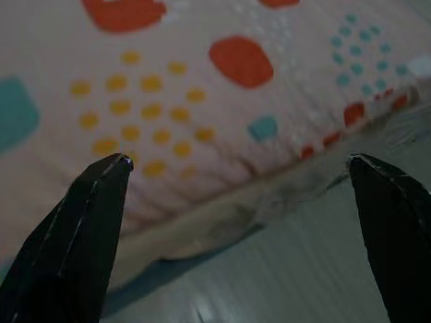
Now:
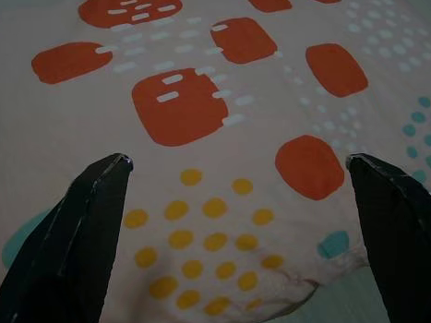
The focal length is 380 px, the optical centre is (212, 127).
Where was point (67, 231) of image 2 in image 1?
on the gripper
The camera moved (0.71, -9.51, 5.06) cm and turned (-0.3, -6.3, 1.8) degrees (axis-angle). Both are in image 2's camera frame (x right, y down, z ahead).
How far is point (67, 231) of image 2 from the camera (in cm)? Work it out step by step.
Same point in image 1: it moves with the camera, so can't triangulate
Depth by eye ≈ 7.3 cm
